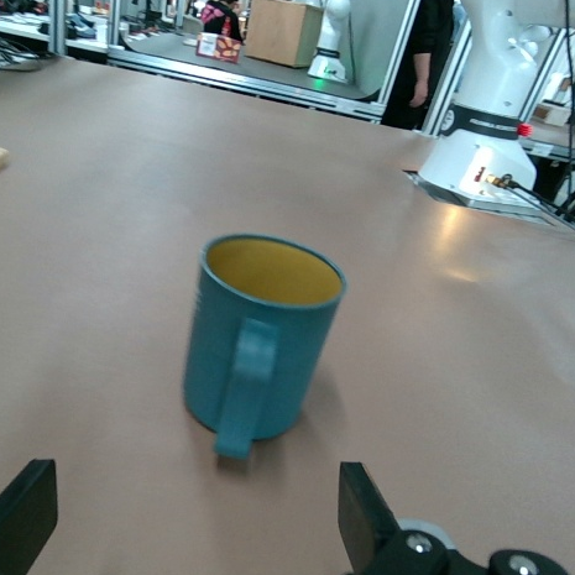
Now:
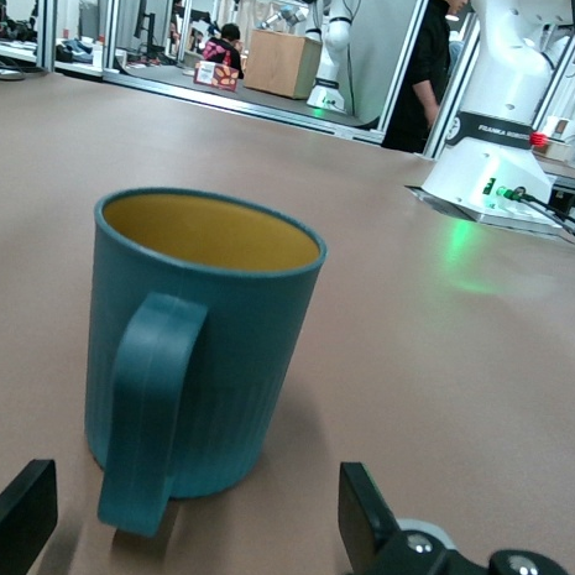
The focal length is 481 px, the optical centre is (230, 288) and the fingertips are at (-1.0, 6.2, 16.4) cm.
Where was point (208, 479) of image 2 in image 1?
[271, 426]
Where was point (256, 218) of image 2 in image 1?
[299, 256]
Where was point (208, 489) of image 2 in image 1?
[269, 433]
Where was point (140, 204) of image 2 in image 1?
[227, 249]
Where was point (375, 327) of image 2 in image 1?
[376, 313]
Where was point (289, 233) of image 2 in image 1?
[322, 268]
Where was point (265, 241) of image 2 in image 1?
[306, 276]
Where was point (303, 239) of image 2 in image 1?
[331, 273]
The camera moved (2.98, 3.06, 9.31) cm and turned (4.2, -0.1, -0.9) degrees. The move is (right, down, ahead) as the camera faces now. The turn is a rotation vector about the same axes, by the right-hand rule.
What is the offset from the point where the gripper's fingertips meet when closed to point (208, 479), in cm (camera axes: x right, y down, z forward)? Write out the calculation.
Match in image 1: (271, 426)
Lens distortion: small
Without the rotation = (271, 426) rotated by (-4.2, 0.1, 0.9) degrees = (270, 466)
Parallax in x = 270 - 208 = 62 px
Pixels from centre = 270 - 230 = 40 px
Depth = (focal length * move right - pixels from centre * move ahead) / parallax = (481 * 2.98 - 40 * 9.31) / 62 = (1433.38 - 372.4) / 62 = 1060.98 / 62 = 17.1 cm
Right of the camera = (x - centre x) * depth / focal length = (208 - 230) * 17.1 / 481 = -0.8 cm
Down from the camera = (y - centre y) * depth / focal length = (479 - 288) * 17.1 / 481 = 6.8 cm
From the fingertips = (right, down, depth) - fingertips = (-0.8, 6.8, 17.1) - (-1.0, 6.2, 16.4) = (0.2, 0.6, 0.7) cm
Between the fingers? maybe
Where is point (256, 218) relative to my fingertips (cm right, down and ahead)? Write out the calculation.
Match in image 1: (299, 256)
Lens distortion: small
Without the rotation = (299, 256) rotated by (-4.2, 0.1, 0.9) degrees = (300, 292)
Parallax in y = 292 - 218 = 74 px
Pixels from centre = 292 - 288 = 4 px
Depth = (focal length * move down - pixels from centre * move ahead) / parallax = (481 * 3.06 - 4 * 9.31) / 74 = (1471.86 - 37.24) / 74 = 1434.62 / 74 = 19.4 cm
Right of the camera = (x - centre x) * depth / focal length = (256 - 230) * 19.4 / 481 = 1.0 cm
Down from the camera = (y - centre y) * depth / focal length = (218 - 288) * 19.4 / 481 = -2.8 cm
From the fingertips = (right, down, depth) - fingertips = (1.0, -2.8, 19.4) - (-1.0, 6.2, 16.4) = (2.0, -9.0, 3.0) cm
Between the fingers? no
